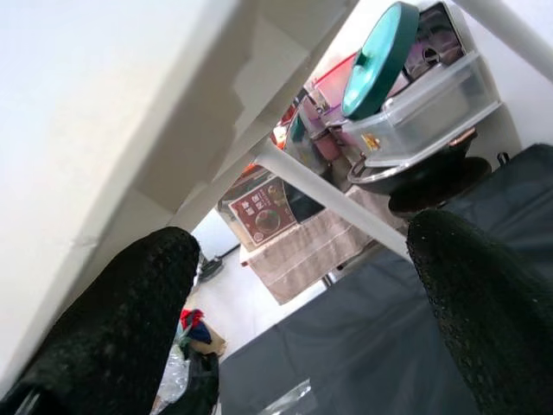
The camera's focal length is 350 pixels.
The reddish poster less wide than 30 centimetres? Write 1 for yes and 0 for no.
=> 1
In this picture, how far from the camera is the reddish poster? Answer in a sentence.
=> The distance between the camera and the reddish poster comes out to 124.4 centimetres.
